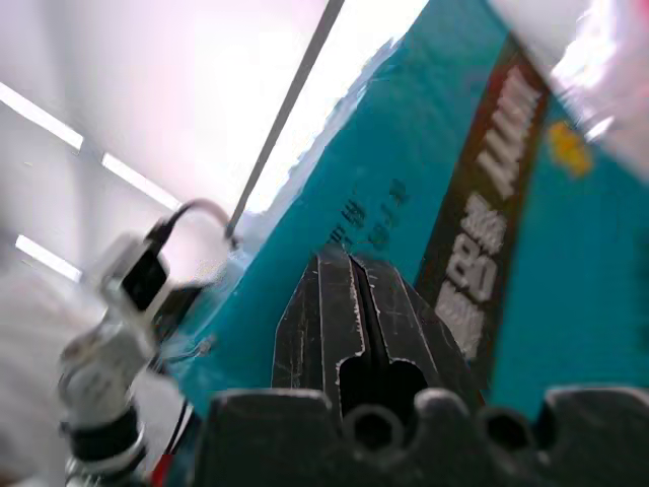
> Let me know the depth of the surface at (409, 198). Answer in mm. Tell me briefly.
About 138 mm from the camera.
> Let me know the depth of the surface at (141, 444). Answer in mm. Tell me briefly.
About 404 mm from the camera.
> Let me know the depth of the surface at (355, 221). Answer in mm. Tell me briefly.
About 125 mm from the camera.
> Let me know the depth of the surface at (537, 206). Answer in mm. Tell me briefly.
About 177 mm from the camera.
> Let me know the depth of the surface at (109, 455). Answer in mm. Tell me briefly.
About 377 mm from the camera.
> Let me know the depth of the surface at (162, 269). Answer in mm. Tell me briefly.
About 303 mm from the camera.
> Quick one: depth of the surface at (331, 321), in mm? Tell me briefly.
It's 68 mm away.
